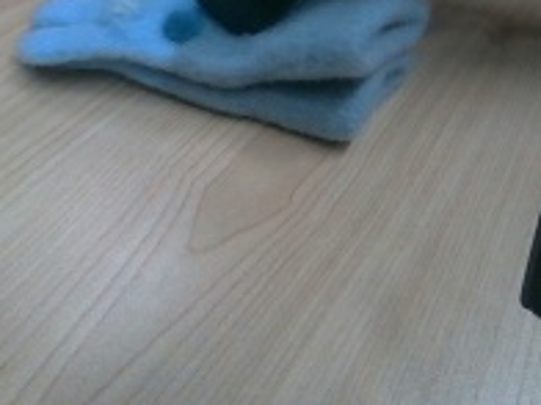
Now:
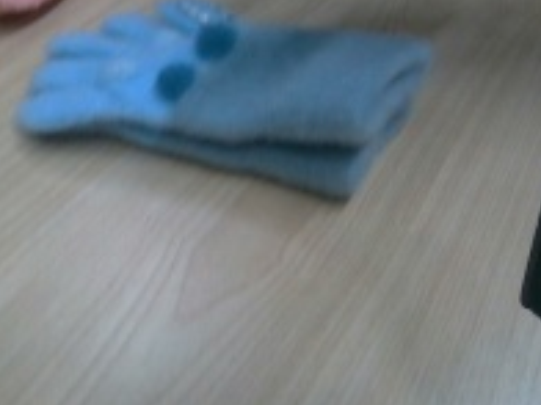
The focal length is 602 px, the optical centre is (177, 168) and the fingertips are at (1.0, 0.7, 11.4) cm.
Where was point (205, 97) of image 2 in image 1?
[213, 42]
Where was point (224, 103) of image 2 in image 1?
[227, 49]
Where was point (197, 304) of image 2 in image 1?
[210, 237]
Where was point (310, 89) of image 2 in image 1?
[309, 29]
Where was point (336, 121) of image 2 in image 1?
[333, 53]
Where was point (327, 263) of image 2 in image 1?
[336, 206]
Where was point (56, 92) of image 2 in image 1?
[57, 26]
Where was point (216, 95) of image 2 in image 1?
[224, 40]
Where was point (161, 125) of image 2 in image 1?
[164, 66]
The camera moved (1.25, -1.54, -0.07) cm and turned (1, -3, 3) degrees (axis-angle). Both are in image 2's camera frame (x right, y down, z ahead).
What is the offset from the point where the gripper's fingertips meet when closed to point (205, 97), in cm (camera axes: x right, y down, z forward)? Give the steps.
Same point in image 1: (213, 42)
Lens distortion: small
With the camera's turn undone = (213, 42) rotated by (-1, 3, -3) degrees = (238, 50)
Shift in y = 50 - 97 = -47 px
Pixels from centre = 50 - 168 = -118 px
Depth = (focal length * move down - pixels from centre * move ahead) / shift = (602 * (-1.54) - (-118) * (-0.07)) / (-47) = (-927.08 - 8.26) / (-47) = -935.34 / (-47) = 19.9 cm
Right of the camera = (x - centre x) * depth / focal length = (205 - 177) * 19.9 / 602 = 0.9 cm
Down from the camera = (y - centre y) * depth / focal length = (97 - 168) * 19.9 / 602 = -2.3 cm
Offset = (right, down, depth) - fingertips = (0.9, -2.3, 19.9) - (1.0, 0.7, 11.4) = (-0.1, -3.0, 8.5) cm
Is that point where the fingertips would close? no
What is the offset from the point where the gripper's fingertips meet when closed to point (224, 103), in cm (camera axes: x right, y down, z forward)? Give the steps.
Same point in image 1: (227, 49)
Lens distortion: small
With the camera's turn undone = (227, 49) rotated by (-1, 3, -3) degrees = (253, 56)
Shift in y = 56 - 103 = -47 px
Pixels from centre = 56 - 168 = -112 px
Depth = (focal length * move down - pixels from centre * move ahead) / shift = (602 * (-1.54) - (-112) * (-0.07)) / (-47) = (-927.08 - 7.84) / (-47) = -934.92 / (-47) = 19.9 cm
Right of the camera = (x - centre x) * depth / focal length = (224 - 177) * 19.9 / 602 = 1.6 cm
Down from the camera = (y - centre y) * depth / focal length = (103 - 168) * 19.9 / 602 = -2.1 cm
Offset = (right, down, depth) - fingertips = (1.6, -2.1, 19.9) - (1.0, 0.7, 11.4) = (0.6, -2.8, 8.5) cm
Is that point where the fingertips would close? no
